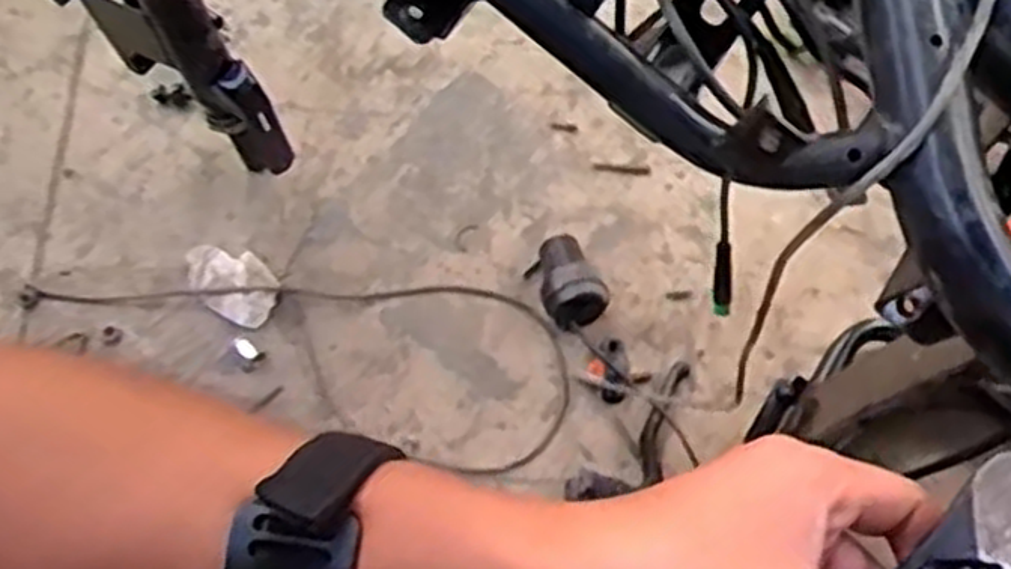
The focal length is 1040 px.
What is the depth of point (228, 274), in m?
0.85
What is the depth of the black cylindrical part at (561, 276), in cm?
84.0
